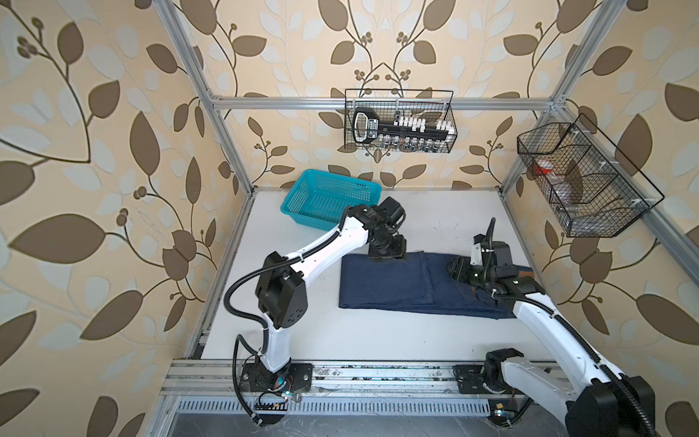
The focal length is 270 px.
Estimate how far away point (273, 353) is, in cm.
59.4
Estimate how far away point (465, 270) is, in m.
0.745
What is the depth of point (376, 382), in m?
0.756
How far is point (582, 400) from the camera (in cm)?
41.1
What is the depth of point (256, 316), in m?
0.521
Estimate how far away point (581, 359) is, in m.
0.438
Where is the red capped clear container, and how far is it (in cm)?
(546, 166), 82.3 cm
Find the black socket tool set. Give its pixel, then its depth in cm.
(399, 132), 86.0 cm
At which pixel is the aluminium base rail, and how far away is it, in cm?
(193, 388), 73.9 cm
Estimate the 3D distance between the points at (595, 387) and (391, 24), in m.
0.921
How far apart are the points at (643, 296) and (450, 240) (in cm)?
53.5
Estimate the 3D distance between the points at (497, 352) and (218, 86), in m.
1.169
